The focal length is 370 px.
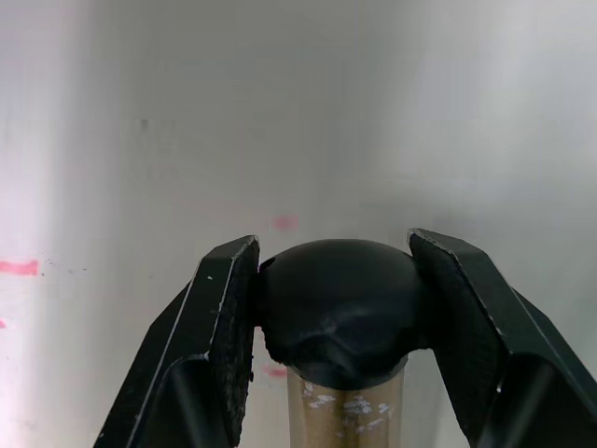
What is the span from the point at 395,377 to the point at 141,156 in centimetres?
10.7

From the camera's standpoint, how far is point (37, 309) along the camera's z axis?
0.453 feet

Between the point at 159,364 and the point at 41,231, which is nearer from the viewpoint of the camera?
the point at 159,364

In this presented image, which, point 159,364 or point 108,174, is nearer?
point 159,364

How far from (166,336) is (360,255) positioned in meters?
0.042

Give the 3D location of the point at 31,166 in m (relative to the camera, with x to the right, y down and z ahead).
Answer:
(-0.094, -0.020, 0.129)

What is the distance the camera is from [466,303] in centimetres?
6.7

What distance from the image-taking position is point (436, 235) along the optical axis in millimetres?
87

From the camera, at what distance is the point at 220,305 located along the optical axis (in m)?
0.066

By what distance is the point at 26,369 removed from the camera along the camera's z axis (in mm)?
141

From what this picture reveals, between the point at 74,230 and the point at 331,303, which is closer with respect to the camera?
the point at 331,303

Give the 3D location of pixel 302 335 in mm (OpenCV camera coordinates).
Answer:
(1, 22, 69)

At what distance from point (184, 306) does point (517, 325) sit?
0.189 feet

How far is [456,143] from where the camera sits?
0.124m

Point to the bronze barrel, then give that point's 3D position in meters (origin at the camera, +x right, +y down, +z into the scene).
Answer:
[348, 416], at (0.011, 0.040, 0.075)

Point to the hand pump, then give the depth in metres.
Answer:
[336,313], 0.069 metres

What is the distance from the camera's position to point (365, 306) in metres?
0.070

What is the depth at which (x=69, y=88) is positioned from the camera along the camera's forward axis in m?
0.124
